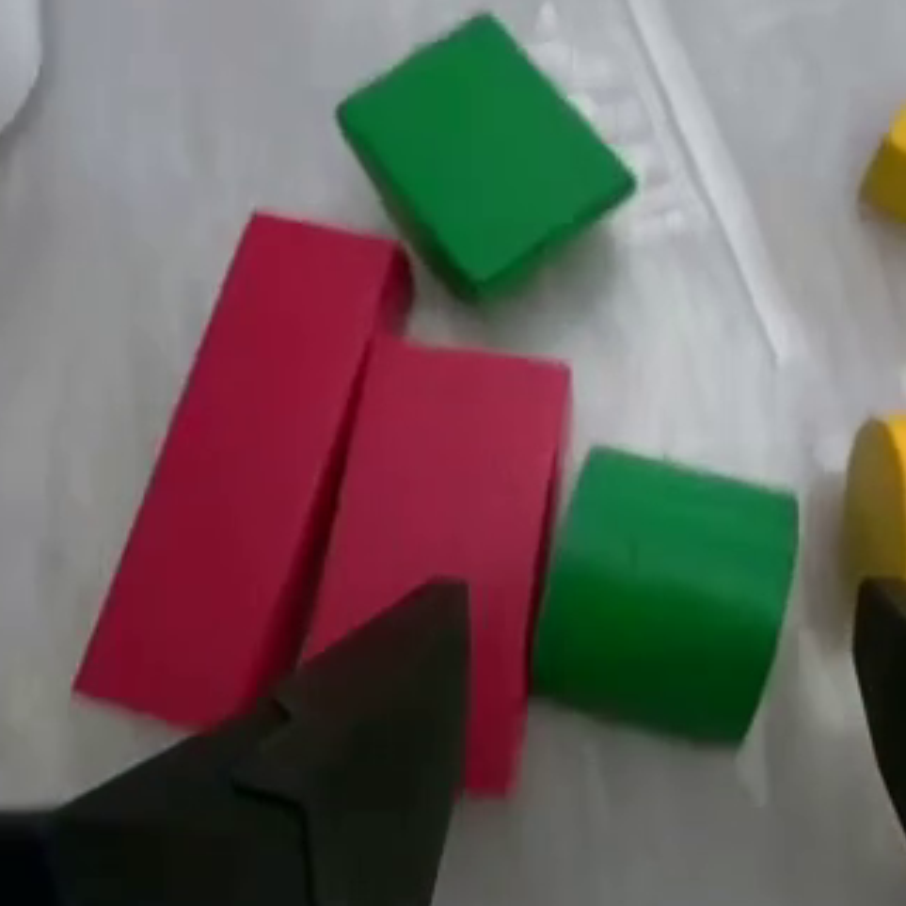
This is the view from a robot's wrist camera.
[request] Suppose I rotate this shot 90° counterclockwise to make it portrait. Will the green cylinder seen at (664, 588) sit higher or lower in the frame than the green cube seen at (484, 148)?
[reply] Higher.
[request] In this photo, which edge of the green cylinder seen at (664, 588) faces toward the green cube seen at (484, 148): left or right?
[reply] Left.
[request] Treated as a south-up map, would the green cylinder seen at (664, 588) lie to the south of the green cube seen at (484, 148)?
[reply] No.
